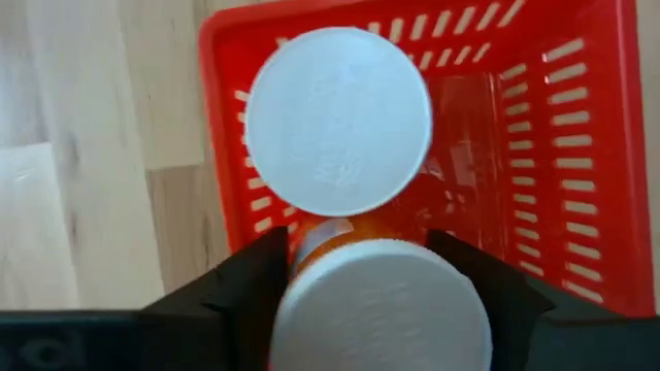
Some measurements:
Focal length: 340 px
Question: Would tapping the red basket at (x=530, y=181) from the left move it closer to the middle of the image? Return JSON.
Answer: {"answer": "no"}

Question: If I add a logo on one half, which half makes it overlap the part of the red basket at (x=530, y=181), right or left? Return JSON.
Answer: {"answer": "right"}

